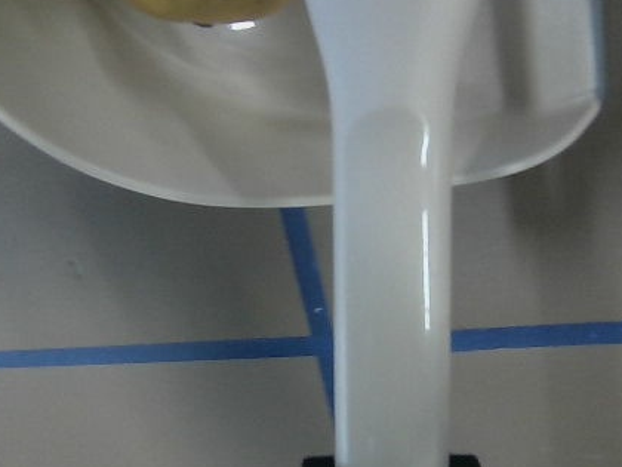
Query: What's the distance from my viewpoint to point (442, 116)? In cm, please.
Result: 13.1 cm
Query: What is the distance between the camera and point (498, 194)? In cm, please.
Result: 23.0 cm
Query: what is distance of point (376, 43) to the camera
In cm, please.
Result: 12.8 cm
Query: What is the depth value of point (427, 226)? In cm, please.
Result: 13.1 cm
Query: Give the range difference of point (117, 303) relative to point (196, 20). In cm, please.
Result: 10.5 cm
